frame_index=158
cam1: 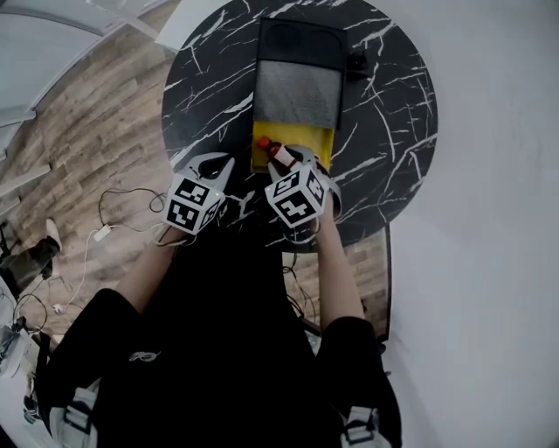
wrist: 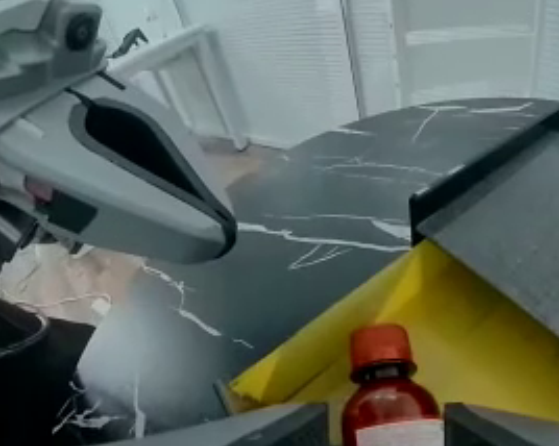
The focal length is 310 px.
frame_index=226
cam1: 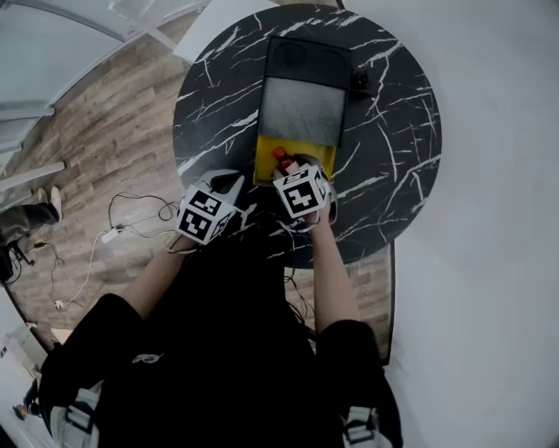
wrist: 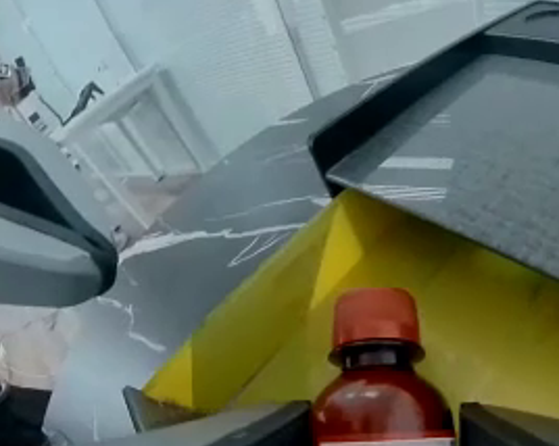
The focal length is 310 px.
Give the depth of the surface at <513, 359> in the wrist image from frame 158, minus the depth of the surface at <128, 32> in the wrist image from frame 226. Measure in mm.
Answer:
-1538 mm
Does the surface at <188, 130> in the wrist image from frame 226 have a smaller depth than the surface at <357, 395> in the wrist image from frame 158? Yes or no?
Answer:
No
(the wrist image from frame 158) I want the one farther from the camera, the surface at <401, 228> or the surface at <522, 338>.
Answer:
The surface at <401, 228>
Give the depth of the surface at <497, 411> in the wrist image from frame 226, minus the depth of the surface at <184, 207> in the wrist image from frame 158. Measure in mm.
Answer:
-77 mm
